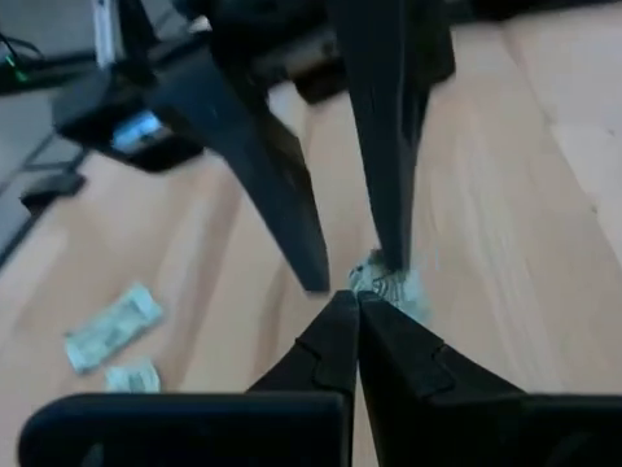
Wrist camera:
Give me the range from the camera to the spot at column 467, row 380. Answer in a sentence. In this image, the depth of the spot at column 467, row 380 is roughly 2.4 in.
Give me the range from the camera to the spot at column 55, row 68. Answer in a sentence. In this image, the depth of the spot at column 55, row 68 is roughly 22.4 in.
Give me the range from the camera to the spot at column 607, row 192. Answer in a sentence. In this image, the depth of the spot at column 607, row 192 is roughly 10.1 in.
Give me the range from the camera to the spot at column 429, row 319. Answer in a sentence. In this image, the depth of the spot at column 429, row 319 is roughly 8.7 in.
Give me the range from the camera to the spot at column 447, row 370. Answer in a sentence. In this image, the depth of the spot at column 447, row 370 is roughly 2.5 in.
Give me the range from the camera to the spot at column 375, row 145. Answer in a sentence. In this image, the depth of the spot at column 375, row 145 is roughly 4.6 in.
